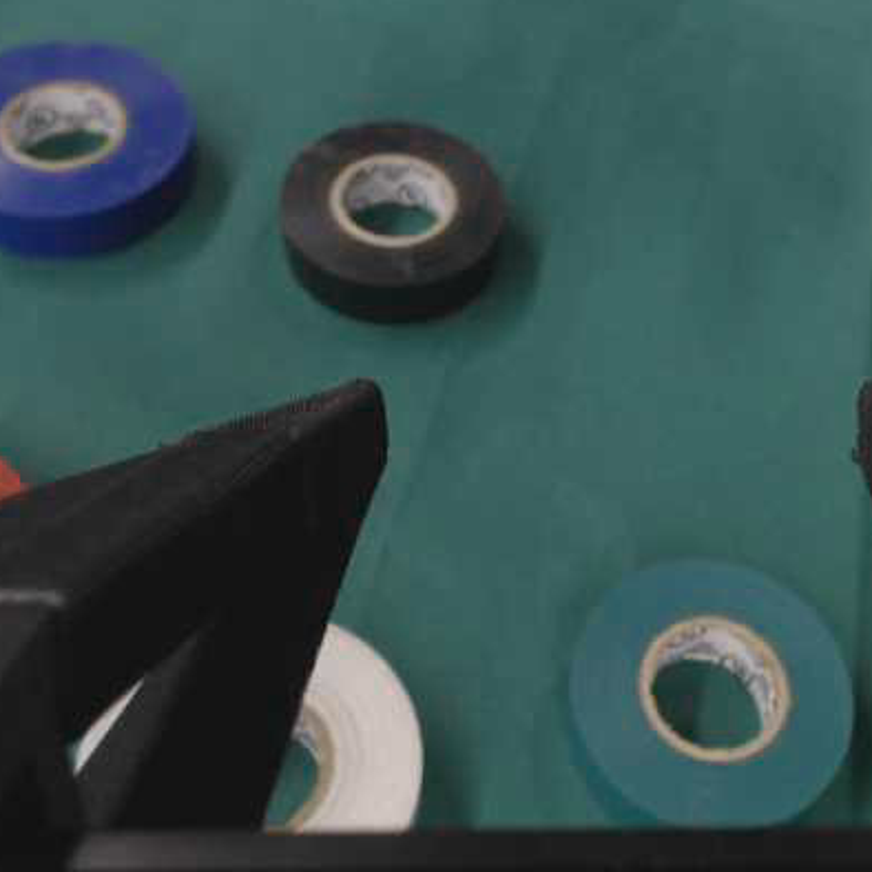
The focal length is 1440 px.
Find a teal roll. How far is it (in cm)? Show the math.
Position in the image: (724, 616)
Edges: (569, 693), (850, 693)
Size in the image = 850 - 569 = 281 px
Physical size ~ 7.0 cm
Depth = focal length * physical size / size in the image = 1440 * 7.0 / 281 = 35.9 cm
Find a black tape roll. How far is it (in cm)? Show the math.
Position in the image: (375, 275)
Edges: (282, 221), (503, 221)
Size in the image = 503 - 282 = 221 px
Physical size ~ 6.3 cm
Depth = focal length * physical size / size in the image = 1440 * 6.3 / 221 = 41.0 cm
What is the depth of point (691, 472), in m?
0.401
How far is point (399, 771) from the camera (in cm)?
32.0
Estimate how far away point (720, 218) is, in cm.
45.9
